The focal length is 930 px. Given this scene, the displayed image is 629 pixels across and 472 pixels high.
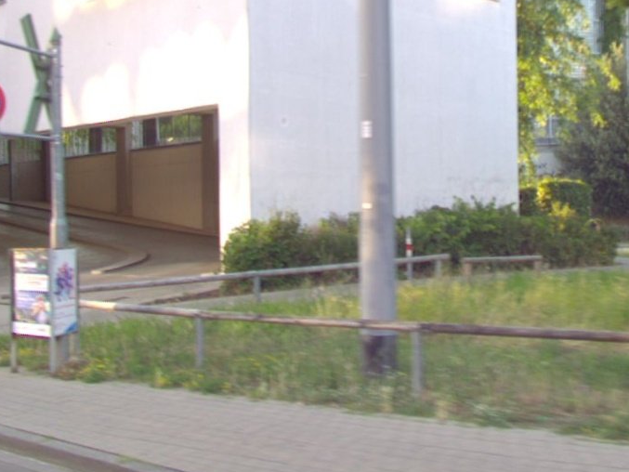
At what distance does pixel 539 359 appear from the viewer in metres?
8.84

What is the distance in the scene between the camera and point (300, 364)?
8463 mm

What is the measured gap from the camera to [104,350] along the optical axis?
10.2m

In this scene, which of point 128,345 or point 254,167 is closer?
point 128,345

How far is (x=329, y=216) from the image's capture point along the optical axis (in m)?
19.8

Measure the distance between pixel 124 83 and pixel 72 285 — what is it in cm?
1190

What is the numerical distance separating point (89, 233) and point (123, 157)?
4.79 m

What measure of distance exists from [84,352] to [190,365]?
1.77m

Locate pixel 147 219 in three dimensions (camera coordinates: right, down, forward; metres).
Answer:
(-6.46, -0.64, 36.74)

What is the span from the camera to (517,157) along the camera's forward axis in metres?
25.0

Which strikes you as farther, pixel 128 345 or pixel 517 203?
pixel 517 203

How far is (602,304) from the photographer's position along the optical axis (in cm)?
1016

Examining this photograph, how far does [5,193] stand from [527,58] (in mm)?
27141

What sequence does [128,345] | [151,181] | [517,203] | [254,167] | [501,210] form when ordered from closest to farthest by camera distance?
[128,345]
[254,167]
[501,210]
[517,203]
[151,181]

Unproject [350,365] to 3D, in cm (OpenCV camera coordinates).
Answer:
(36, 121, 891)

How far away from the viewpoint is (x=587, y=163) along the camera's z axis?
49703 millimetres

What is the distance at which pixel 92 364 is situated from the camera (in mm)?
9695

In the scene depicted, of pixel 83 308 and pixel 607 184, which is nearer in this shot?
pixel 83 308

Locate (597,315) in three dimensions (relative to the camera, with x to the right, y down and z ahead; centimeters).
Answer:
(308, 83, 984)

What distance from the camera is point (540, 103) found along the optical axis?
95.3 ft

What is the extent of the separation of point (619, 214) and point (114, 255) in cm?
3091

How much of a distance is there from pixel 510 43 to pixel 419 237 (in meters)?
8.65

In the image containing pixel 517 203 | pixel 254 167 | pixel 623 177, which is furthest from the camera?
pixel 623 177
